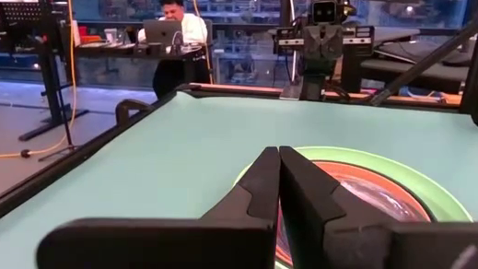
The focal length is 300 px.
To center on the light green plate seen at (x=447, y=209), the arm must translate right.
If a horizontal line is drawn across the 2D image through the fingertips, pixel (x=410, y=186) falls below it.
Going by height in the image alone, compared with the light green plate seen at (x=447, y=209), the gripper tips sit higher.
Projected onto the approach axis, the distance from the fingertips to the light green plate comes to 180 millimetres.
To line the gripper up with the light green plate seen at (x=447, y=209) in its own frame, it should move 215 millimetres to the right and 170 millimetres down.
